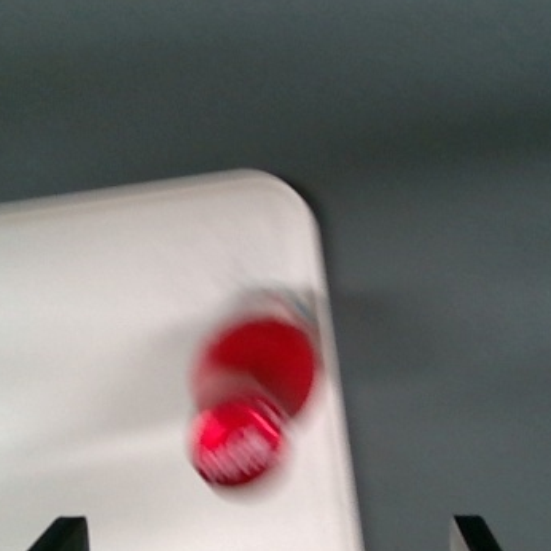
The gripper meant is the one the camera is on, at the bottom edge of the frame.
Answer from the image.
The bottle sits 9 cm from the gripper's fingertips.
